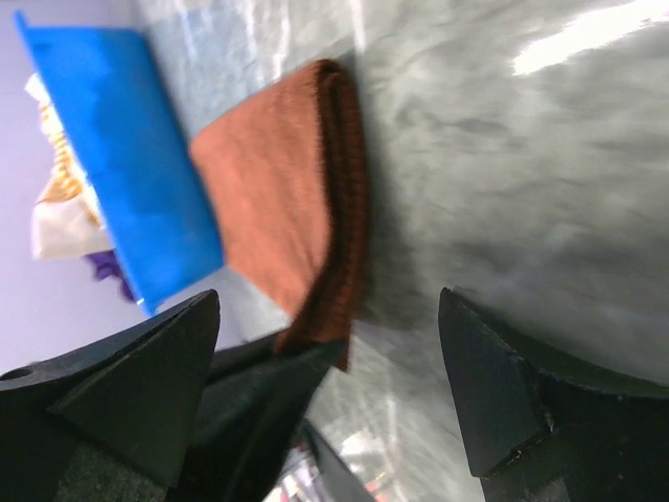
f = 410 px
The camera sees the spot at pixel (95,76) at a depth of 49.1 cm.
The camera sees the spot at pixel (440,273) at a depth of 14.7 cm.
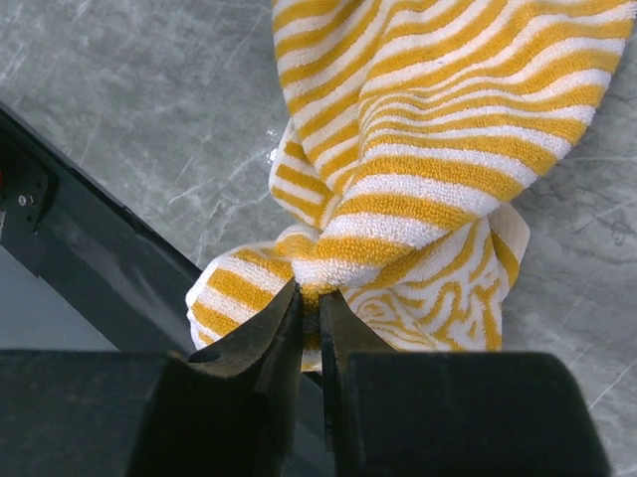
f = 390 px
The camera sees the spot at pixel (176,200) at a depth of 32.6 cm.
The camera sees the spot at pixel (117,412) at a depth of 3.2 cm.
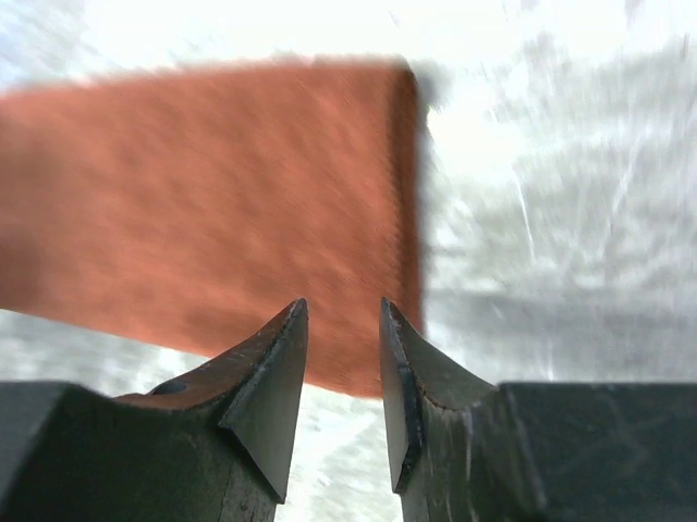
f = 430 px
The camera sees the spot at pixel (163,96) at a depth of 20.7 cm.
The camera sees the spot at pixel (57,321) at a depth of 30.2 cm.
